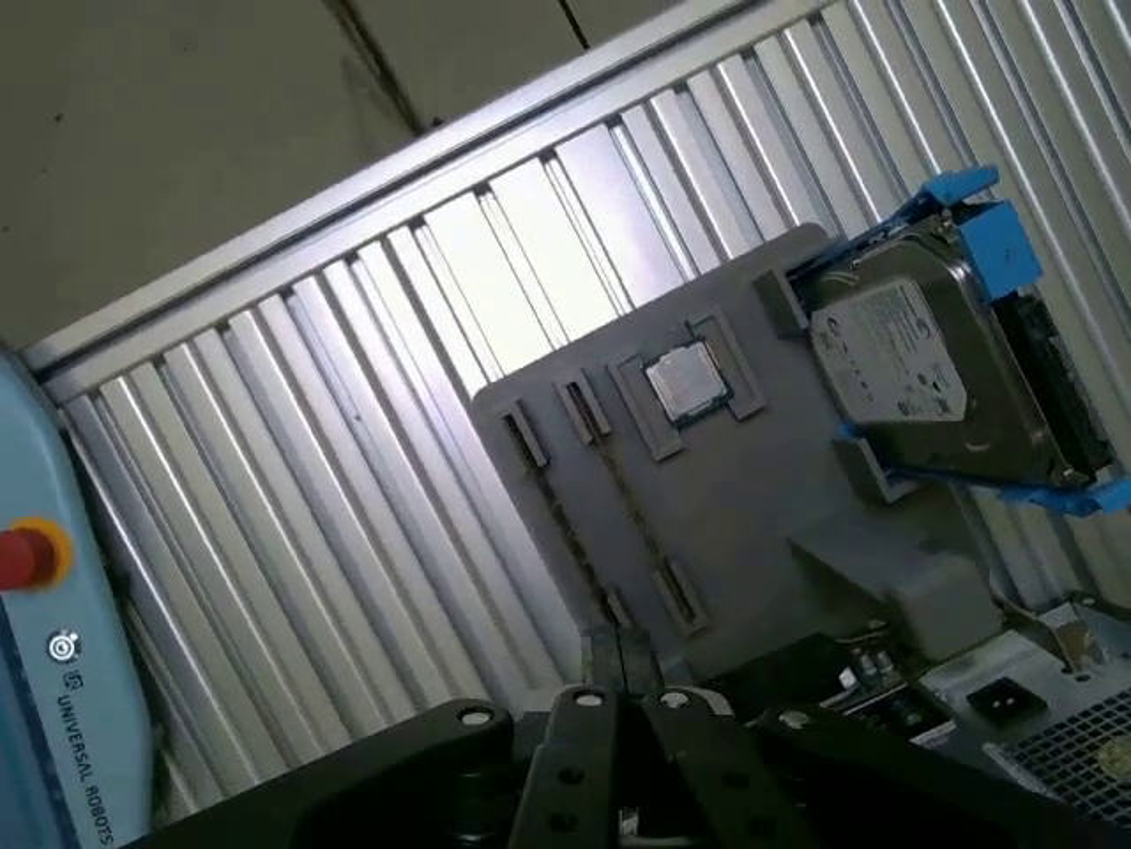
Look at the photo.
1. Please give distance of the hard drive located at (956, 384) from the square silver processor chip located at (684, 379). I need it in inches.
5.2 inches.
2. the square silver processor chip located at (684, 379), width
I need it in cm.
3.3 centimetres.
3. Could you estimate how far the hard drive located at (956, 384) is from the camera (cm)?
25.0 centimetres.
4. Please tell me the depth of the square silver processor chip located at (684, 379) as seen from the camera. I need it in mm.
354 millimetres.
